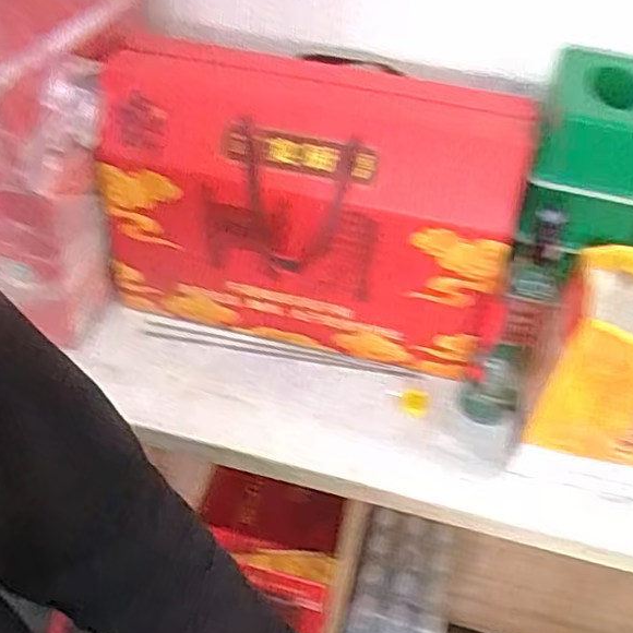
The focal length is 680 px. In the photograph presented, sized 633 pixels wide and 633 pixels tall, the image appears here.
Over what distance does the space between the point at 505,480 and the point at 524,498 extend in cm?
2.8

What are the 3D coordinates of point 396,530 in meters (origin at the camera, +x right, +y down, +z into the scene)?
(0.149, 0.398, 1.265)

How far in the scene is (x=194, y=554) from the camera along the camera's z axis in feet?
1.805

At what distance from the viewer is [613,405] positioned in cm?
65.1

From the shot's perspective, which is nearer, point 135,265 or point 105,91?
point 105,91

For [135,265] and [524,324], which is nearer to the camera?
[524,324]

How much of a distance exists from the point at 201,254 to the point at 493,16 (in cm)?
40.0

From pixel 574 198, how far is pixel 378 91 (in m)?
0.232

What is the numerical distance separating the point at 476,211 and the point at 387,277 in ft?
0.422

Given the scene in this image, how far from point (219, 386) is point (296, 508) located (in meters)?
0.266

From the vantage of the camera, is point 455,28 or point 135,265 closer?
point 455,28

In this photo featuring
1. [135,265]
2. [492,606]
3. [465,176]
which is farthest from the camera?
[492,606]

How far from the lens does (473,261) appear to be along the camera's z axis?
0.727 m

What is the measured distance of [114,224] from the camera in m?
0.793

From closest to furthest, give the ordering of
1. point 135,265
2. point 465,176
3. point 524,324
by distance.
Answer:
point 465,176 < point 524,324 < point 135,265

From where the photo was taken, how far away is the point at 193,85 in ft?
2.308

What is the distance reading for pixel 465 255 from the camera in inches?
28.57

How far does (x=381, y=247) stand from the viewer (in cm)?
74.7

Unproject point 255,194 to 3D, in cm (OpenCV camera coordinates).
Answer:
(-6.4, -12.9, 72.7)

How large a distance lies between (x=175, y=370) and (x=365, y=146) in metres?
0.354

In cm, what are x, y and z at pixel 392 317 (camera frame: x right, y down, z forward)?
(9.0, 0.1, 80.8)

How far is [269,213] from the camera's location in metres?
0.738

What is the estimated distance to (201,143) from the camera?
0.710m
